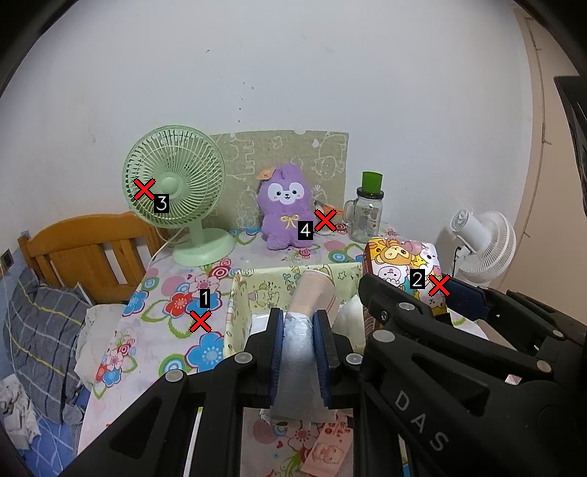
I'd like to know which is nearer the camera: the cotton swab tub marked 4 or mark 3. mark 3
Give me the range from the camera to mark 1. 36.2 cm
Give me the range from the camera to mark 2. 11.7 cm
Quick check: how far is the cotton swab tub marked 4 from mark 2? 50.3 cm
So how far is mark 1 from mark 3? 27.4 cm
